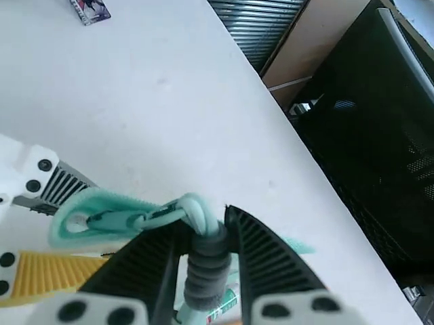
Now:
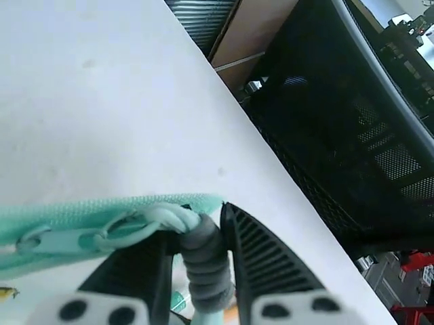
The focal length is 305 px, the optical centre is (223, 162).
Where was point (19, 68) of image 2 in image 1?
[143, 97]
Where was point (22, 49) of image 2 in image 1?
[146, 82]
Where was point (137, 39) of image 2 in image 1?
[233, 81]
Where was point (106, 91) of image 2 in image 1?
[205, 122]
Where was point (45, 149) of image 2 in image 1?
[155, 164]
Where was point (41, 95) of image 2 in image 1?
[156, 120]
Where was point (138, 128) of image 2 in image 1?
[226, 156]
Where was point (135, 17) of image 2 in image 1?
[233, 63]
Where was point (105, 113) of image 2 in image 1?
[202, 140]
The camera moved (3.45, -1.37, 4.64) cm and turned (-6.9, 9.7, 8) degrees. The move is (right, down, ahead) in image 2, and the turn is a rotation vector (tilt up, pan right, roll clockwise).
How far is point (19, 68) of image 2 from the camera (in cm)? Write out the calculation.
Match in image 1: (143, 97)
Lens distortion: small
Without the rotation = (143, 97) rotated by (6.9, -9.7, -8) degrees = (69, 69)
Shift in x = 69 − 19 = 50 px
Pixels from centre = 69 − 223 = -154 px
Depth = (focal length × move right − pixels from centre × move ahead) / shift = (305 × 3.45 − (-154) × 4.64) / 50 = (1052.25 − (-714.56)) / 50 = 1766.81 / 50 = 35.3 cm
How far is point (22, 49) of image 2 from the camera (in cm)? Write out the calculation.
Match in image 1: (146, 82)
Lens distortion: small
Without the rotation = (146, 82) rotated by (6.9, -9.7, -8) degrees = (69, 51)
Shift in x = 69 − 22 = 47 px
Pixels from centre = 69 − 223 = -154 px
Depth = (focal length × move right − pixels from centre × move ahead) / shift = (305 × 3.45 − (-154) × 4.64) / 47 = (1052.25 − (-714.56)) / 47 = 1766.81 / 47 = 37.6 cm
